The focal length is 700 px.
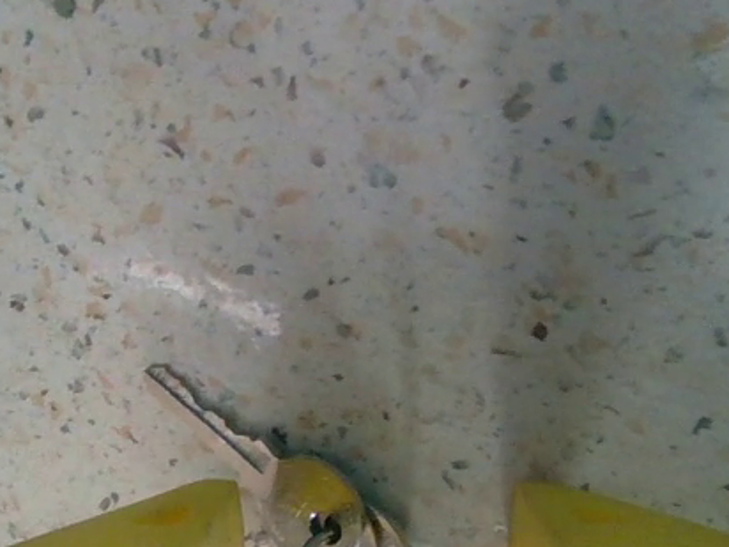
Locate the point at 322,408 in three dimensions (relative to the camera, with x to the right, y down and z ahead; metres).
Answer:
(-0.006, 0.019, 0.098)

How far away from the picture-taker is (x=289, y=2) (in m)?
0.084

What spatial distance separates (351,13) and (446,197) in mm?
25

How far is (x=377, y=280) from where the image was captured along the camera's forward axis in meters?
0.090

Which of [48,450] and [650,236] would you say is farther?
[48,450]

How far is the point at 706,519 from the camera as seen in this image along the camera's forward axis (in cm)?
8.6

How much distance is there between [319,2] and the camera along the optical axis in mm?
83

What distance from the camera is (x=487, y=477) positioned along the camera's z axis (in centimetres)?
9.3

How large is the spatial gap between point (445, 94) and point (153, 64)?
4.0cm

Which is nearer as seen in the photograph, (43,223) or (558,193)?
(558,193)

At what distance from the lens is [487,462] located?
0.092m

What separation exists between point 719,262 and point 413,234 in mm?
35

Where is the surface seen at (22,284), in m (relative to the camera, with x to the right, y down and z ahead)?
(-0.054, 0.002, 0.108)

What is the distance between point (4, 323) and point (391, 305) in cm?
6.5

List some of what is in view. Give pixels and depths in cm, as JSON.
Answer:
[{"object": "speckled table", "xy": [540, 91], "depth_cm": 7.8}]

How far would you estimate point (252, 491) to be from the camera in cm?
10.5

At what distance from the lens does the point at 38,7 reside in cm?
9.5

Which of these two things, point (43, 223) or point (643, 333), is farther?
point (43, 223)
